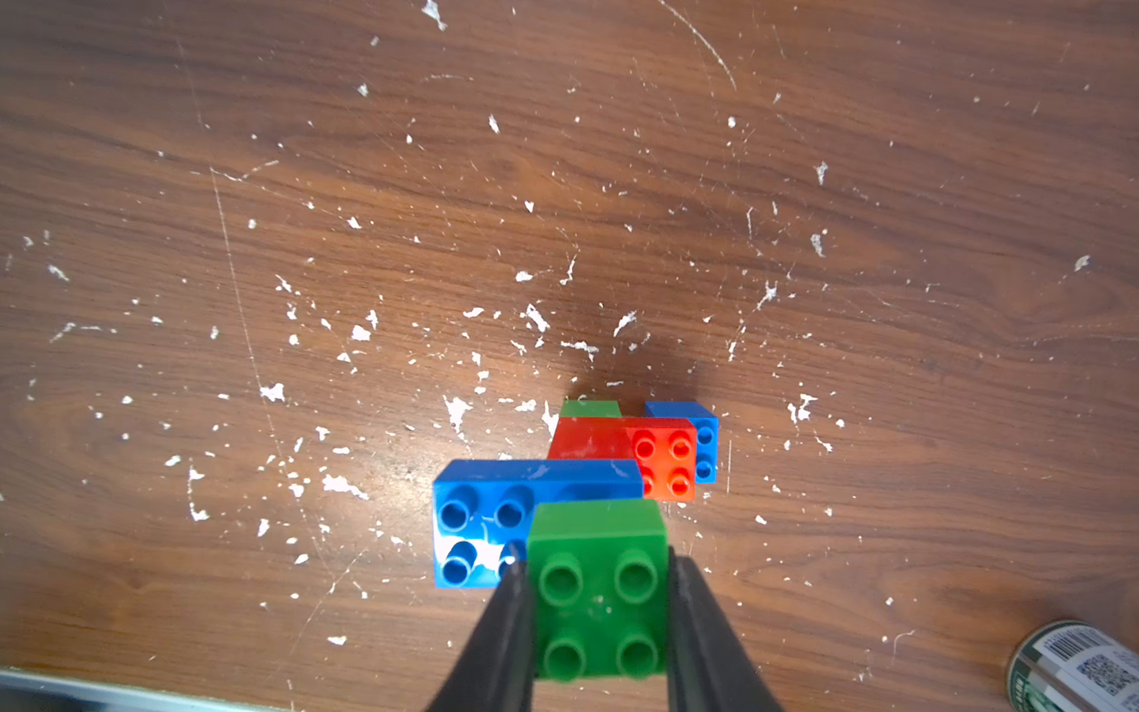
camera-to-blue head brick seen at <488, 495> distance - 0.118 m.
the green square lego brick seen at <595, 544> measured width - 0.028 m.
